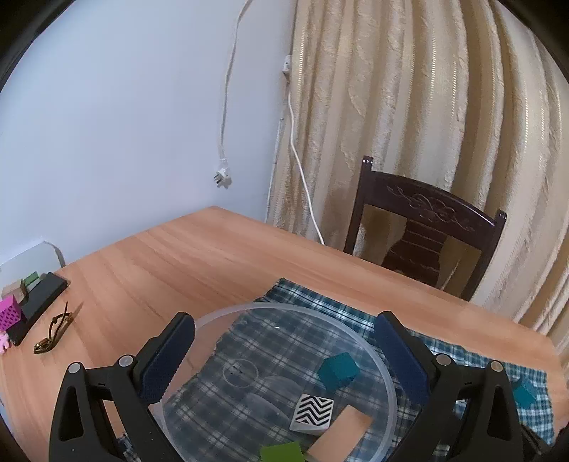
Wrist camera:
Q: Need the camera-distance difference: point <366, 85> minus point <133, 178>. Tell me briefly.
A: Around 12.8 centimetres deeper.
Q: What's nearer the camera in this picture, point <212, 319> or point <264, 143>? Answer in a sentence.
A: Point <212, 319> is nearer.
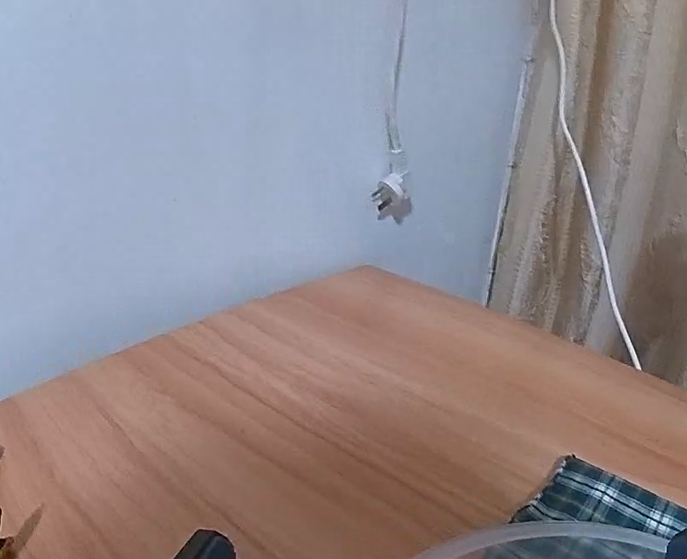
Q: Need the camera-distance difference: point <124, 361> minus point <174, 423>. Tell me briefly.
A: Around 7.4 centimetres deeper.
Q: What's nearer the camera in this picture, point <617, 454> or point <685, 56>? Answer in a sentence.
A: Point <617, 454> is nearer.
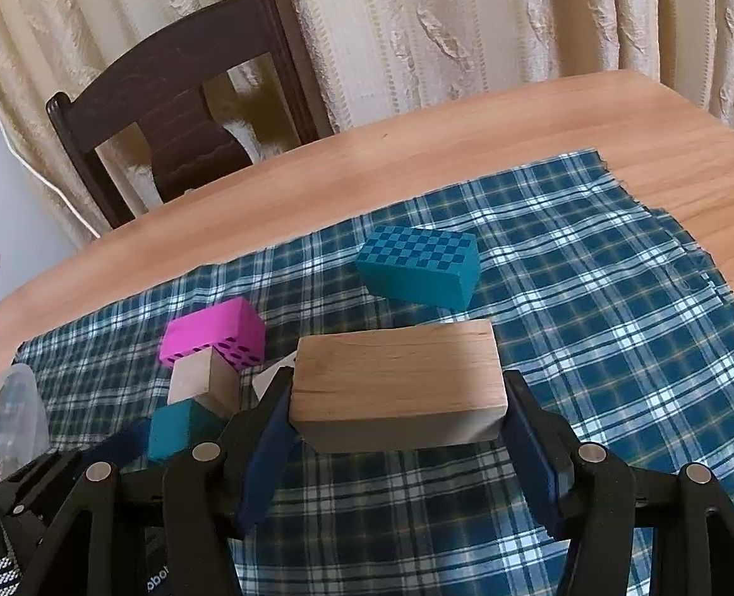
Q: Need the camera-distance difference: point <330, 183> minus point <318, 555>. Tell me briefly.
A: Around 19.1 centimetres deeper.
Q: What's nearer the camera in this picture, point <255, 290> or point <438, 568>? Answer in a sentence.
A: Point <438, 568> is nearer.
